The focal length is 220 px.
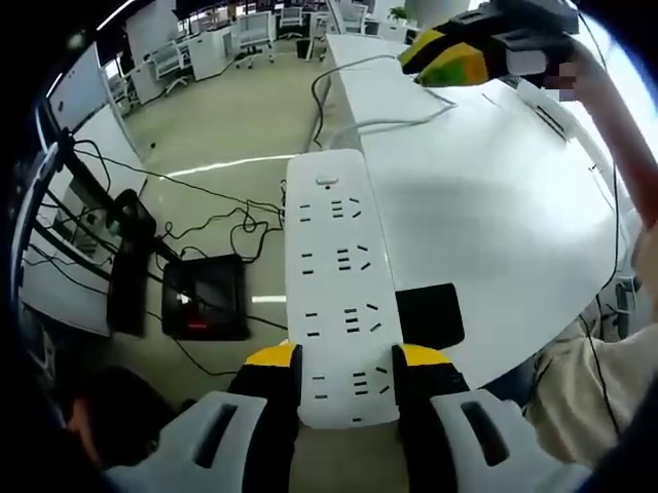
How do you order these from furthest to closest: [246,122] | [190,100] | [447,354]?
[190,100] > [246,122] > [447,354]

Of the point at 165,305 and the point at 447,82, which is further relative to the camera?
the point at 165,305

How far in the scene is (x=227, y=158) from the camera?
1189 millimetres

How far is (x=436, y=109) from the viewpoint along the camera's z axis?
302 millimetres

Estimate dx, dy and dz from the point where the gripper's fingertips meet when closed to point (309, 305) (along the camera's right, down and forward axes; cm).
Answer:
(-1.9, -1.2, 1.0)

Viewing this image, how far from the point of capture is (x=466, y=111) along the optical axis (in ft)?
1.086

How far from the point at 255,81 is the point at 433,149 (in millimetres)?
2580

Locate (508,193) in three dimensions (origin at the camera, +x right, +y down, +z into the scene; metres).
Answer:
(0.231, -0.073, 0.231)

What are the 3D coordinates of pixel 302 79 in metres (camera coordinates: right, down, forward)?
(-0.445, -1.823, 1.820)

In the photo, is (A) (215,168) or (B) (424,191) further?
(A) (215,168)

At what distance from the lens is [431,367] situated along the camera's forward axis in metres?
0.079

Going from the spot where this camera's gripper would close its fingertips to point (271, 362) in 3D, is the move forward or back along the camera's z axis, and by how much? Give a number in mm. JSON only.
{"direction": "back", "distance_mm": 38}

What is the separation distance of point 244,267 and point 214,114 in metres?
1.587

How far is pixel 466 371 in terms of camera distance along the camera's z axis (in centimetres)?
13.2

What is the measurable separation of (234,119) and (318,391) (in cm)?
192.9

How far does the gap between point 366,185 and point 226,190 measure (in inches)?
45.77

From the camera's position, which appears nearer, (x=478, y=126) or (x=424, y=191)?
(x=424, y=191)

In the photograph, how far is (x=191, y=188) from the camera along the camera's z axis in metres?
1.064

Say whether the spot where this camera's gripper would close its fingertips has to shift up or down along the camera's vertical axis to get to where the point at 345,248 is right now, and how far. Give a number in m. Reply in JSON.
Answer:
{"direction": "up", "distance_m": 0.049}

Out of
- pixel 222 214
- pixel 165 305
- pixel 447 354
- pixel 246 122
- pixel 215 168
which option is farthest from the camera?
pixel 246 122

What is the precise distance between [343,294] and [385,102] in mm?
305

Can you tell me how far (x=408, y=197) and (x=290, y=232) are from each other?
116 mm

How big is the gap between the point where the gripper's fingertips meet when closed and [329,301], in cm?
1.9

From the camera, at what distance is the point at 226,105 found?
1518mm

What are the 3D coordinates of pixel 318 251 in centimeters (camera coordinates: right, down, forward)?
(-1.8, 0.4, 15.0)

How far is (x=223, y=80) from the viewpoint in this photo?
6.030 ft

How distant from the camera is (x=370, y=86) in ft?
1.011
